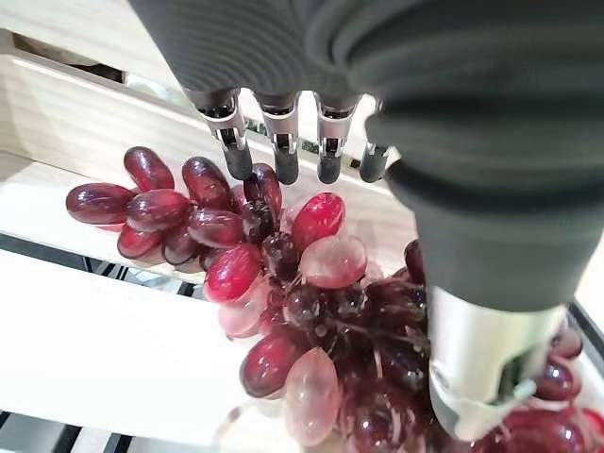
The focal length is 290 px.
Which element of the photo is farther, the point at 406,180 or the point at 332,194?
the point at 332,194

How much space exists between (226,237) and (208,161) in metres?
0.053

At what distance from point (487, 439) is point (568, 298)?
0.076 m

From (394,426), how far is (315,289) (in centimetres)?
5.5

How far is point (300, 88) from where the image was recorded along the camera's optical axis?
77mm

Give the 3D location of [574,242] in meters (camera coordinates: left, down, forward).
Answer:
(-0.045, 0.000, 0.050)

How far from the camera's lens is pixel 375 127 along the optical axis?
62 mm

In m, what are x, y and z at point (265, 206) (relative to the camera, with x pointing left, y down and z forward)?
(0.024, -0.020, 0.163)

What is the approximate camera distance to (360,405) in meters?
0.104

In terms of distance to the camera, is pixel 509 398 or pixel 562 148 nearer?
pixel 562 148

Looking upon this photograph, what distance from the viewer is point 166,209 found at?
158mm

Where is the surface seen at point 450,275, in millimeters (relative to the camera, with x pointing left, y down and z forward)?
(-29, 7, 61)

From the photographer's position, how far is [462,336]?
6.6cm

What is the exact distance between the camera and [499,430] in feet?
0.356

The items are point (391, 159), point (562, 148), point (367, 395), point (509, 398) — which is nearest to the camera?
point (562, 148)

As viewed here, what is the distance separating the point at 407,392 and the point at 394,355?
13 mm

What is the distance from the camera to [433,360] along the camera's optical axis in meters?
0.077

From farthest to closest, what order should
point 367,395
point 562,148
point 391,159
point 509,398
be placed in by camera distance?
1. point 391,159
2. point 367,395
3. point 509,398
4. point 562,148

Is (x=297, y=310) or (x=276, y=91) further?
(x=297, y=310)

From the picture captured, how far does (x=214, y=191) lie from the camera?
0.178 m

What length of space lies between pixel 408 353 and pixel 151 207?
13.8cm

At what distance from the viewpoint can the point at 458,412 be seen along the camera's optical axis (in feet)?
0.258
